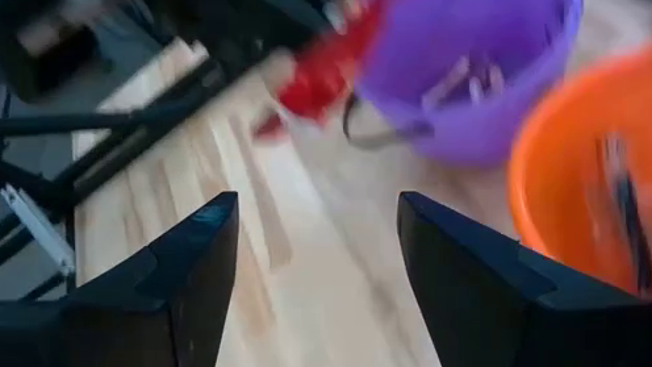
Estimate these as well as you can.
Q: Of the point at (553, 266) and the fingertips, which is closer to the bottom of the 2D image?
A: the point at (553, 266)
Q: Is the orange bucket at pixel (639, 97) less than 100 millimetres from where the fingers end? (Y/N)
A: N
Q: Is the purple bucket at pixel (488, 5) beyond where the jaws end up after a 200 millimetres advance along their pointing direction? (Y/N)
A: Y
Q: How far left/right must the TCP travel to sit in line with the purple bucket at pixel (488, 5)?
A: right: 171 millimetres
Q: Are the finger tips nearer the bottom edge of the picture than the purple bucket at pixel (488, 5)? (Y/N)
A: Y
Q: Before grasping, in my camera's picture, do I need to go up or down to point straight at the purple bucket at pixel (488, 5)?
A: up
